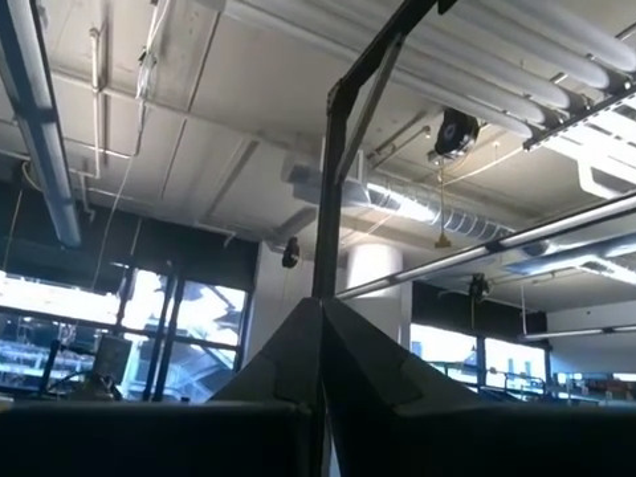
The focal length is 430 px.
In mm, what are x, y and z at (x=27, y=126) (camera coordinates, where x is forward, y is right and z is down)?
(2199, -1575, -607)

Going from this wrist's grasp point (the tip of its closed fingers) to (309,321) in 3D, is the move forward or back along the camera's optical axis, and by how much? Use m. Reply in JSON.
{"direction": "back", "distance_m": 0.020}

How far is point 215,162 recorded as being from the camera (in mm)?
3697

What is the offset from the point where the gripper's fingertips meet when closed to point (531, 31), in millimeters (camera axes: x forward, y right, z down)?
(1754, 892, -891)

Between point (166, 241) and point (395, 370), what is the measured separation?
16.321 feet

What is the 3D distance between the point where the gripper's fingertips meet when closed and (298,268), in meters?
4.908

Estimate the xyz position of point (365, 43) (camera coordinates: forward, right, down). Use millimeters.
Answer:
(1930, 205, -869)

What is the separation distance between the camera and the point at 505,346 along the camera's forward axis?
18.027 feet

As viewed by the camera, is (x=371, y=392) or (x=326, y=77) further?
(x=326, y=77)

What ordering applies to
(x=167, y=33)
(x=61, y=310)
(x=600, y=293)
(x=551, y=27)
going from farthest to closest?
(x=600, y=293) > (x=61, y=310) > (x=167, y=33) > (x=551, y=27)

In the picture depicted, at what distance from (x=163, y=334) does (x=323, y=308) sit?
4.663 metres

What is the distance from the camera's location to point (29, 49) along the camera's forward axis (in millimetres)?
1751

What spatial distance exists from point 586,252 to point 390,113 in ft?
6.903

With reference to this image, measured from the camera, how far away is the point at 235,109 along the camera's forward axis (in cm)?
311.0

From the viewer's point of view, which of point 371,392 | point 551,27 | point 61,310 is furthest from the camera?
point 61,310

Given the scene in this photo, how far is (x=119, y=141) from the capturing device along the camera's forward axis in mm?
3577

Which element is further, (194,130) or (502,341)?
(502,341)

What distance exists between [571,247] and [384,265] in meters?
1.624

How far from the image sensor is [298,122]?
10.344 feet

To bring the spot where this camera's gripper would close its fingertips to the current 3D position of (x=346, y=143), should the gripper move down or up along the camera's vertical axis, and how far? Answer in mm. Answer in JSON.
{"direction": "up", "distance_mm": 244}

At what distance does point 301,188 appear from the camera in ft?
11.110

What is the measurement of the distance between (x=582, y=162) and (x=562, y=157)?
0.449 m

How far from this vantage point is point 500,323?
18.411 feet

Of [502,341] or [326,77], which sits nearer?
[326,77]

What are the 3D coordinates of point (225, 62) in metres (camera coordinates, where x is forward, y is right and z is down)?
(2.735, -0.598, -1.133)

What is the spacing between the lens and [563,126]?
7.776 feet

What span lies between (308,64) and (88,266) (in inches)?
124.36
